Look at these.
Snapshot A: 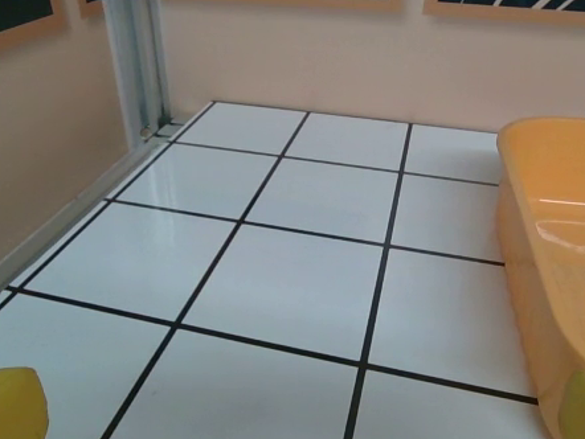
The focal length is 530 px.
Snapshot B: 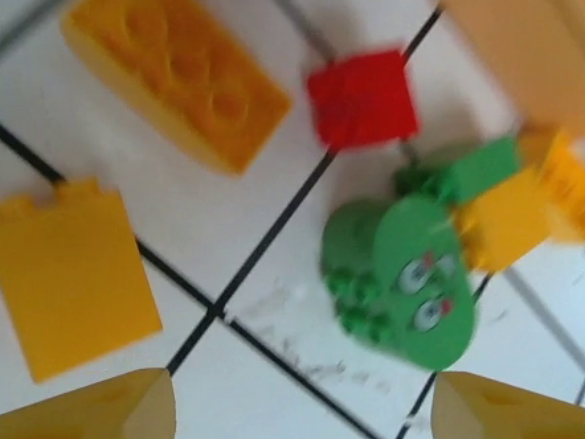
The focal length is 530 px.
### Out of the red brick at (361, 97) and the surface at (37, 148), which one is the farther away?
The red brick at (361, 97) is further away.

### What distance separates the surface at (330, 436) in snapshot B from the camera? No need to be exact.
About 0.20 metres.

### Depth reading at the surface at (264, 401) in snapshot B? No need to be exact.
Maybe 0.18 metres.

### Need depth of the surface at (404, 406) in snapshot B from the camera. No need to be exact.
Maybe 0.22 metres.

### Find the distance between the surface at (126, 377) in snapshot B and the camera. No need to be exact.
I'd say 0.09 metres.

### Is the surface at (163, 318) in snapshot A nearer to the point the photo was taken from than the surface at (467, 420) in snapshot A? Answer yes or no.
no

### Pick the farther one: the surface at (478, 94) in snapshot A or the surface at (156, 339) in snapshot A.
It's the surface at (478, 94) in snapshot A.

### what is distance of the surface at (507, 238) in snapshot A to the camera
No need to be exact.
Around 0.30 metres.

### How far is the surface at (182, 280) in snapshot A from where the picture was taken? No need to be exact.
Looks like 0.31 metres.

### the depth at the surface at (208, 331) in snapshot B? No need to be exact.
Somewhere near 0.17 metres.

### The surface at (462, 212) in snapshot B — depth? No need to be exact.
The depth is 0.20 metres.

